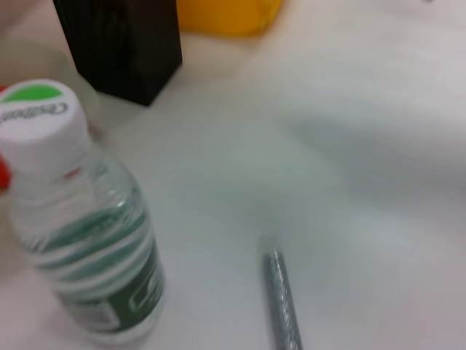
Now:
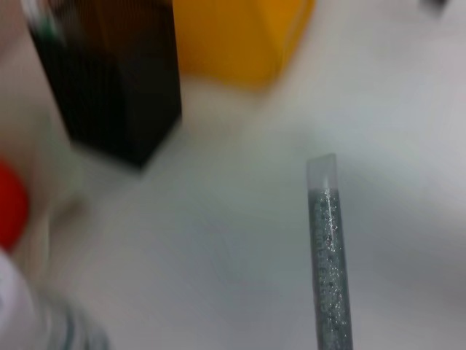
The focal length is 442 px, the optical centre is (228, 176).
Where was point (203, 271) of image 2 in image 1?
[206, 208]
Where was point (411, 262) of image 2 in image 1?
[383, 194]
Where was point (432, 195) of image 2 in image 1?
[401, 141]
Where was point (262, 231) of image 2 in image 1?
[255, 174]
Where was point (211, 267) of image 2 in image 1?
[212, 204]
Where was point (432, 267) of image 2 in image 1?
[401, 199]
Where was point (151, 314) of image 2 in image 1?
[163, 242]
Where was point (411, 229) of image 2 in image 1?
[383, 169]
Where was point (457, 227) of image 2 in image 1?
[422, 166]
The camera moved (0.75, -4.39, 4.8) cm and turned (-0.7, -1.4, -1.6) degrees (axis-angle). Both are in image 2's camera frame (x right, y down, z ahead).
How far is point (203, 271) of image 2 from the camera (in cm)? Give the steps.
Match in image 1: (206, 208)
Lens distortion: small
Without the rotation = (206, 208) rotated by (0.7, 1.4, 1.6) degrees = (216, 202)
Parallax in y = 202 − 271 = -69 px
Pixels from centre = 202 − 176 = 26 px
Depth = (focal length × move down − pixels from centre × move ahead) / parallax = (442 × (-4.39) − 26 × 4.8) / (-69) = (-1940.38 − 124.8) / (-69) = -2065.18 / (-69) = 29.9 cm
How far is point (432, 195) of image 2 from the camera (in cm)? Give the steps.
Match in image 1: (401, 141)
Lens distortion: small
Without the rotation = (401, 141) rotated by (0.7, 1.4, 1.6) degrees = (415, 140)
Parallax in y = 140 − 195 = -55 px
Pixels from centre = 140 − 176 = -36 px
Depth = (focal length × move down − pixels from centre × move ahead) / parallax = (442 × (-4.39) − (-36) × 4.8) / (-55) = (-1940.38 − (-172.8)) / (-55) = -1767.58 / (-55) = 32.1 cm
